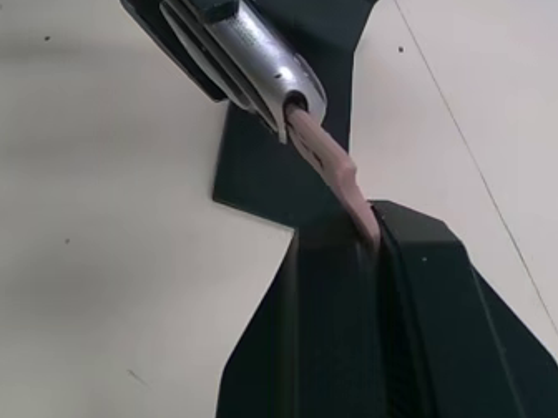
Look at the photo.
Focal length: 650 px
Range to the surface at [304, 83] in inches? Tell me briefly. Looks like 3.5 inches.
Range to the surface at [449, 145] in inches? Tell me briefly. Looks like 10.8 inches.
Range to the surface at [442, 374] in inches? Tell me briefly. Looks like 2.5 inches.
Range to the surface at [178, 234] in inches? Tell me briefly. Looks like 7.5 inches.
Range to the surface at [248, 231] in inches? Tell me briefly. Looks like 8.0 inches.
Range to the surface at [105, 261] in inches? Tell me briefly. Looks like 7.0 inches.
